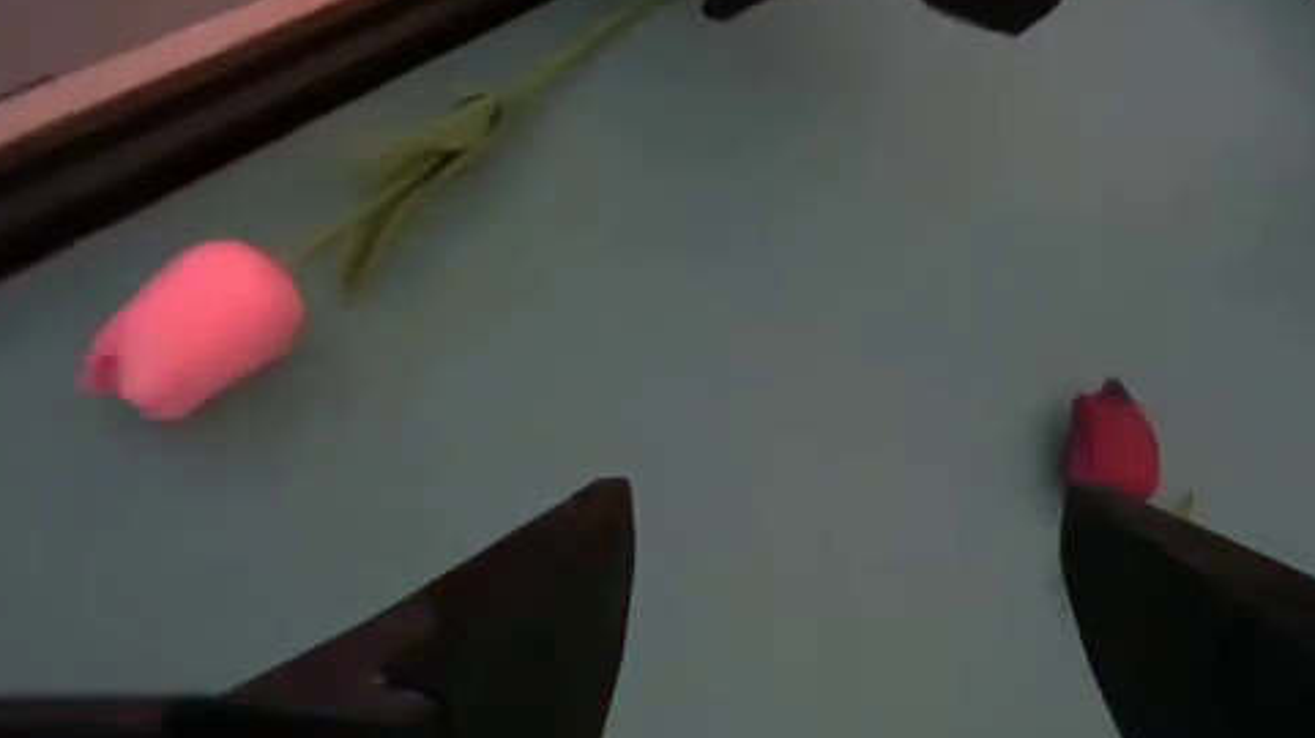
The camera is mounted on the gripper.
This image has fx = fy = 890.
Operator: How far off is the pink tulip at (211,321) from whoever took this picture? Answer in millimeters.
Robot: 216mm
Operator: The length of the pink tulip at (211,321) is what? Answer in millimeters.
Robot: 46mm
